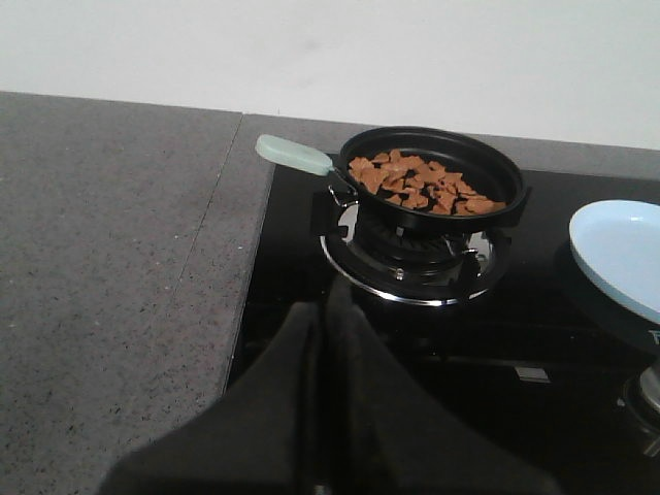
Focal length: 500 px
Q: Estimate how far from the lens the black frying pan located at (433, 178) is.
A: 466 mm.
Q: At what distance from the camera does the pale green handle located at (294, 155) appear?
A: 393 mm.
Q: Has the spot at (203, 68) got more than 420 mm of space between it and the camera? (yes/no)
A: Yes.
